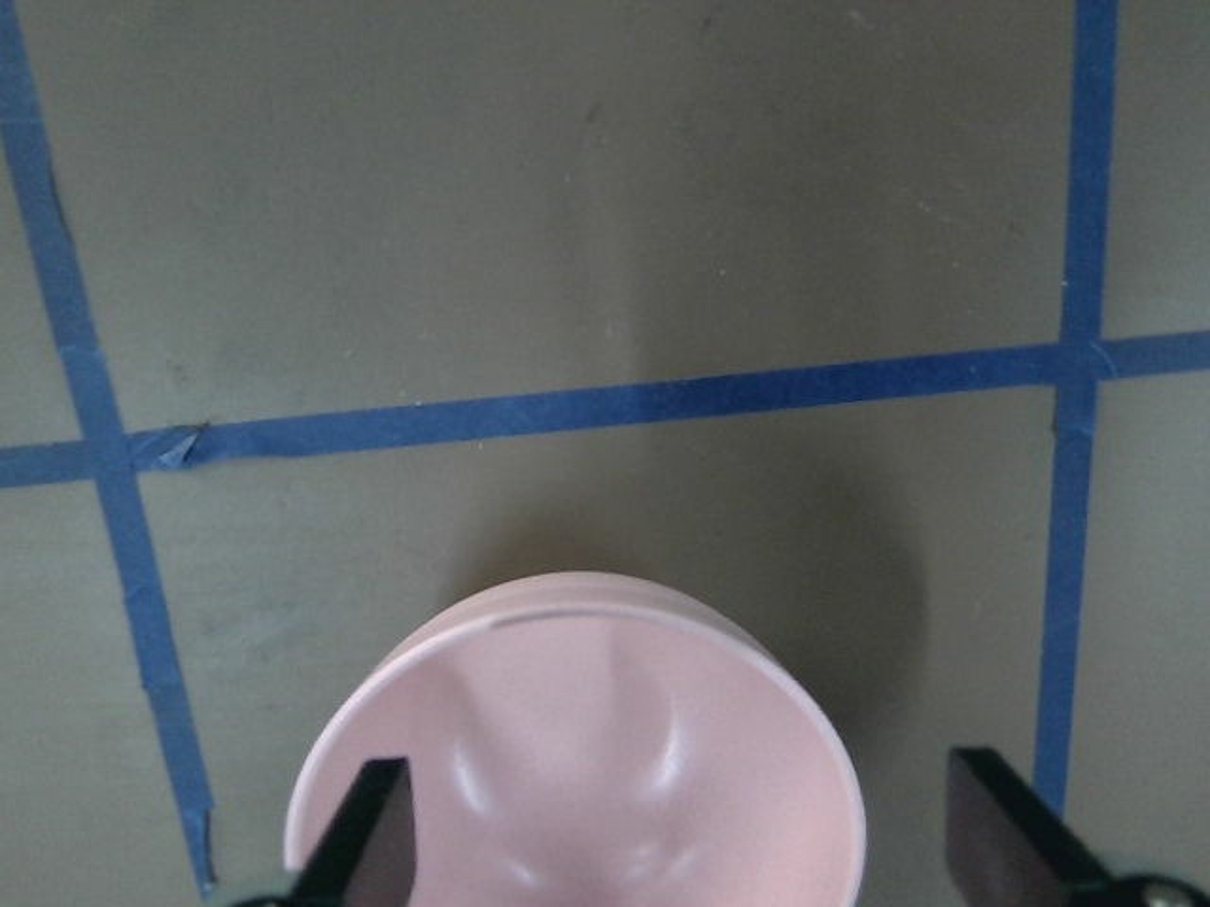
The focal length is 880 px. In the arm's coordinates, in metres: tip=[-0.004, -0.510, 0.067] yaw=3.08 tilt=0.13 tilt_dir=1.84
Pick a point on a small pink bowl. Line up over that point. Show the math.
Small pink bowl: pixel (611, 747)
Where the gripper would land: (649, 642)
Gap right in the image ≈ -0.010 m
Gap up in the image ≈ -0.034 m
Image right, in the arm's axes = (cos(yaw), sin(yaw)) = (cos(3.08), sin(3.08)) = (-0.998, 0.062)
Image up, in the arm's axes = (-sin(yaw), cos(yaw)) = (-0.062, -0.998)
Move = gap right × image right + gap up × image up = -0.010 × (-0.998, 0.062) + (-0.034) × (-0.062, -0.998) = (0.012, 0.033) m
Target = tip + move = (-0.004, -0.510) + (0.012, 0.033) = (0.008, -0.477) m
Length of the move = √(0.012² + 0.033²) = 0.035 m
Already lined up (within 0.02 m)? 0.035 ≥ 0.02, so no
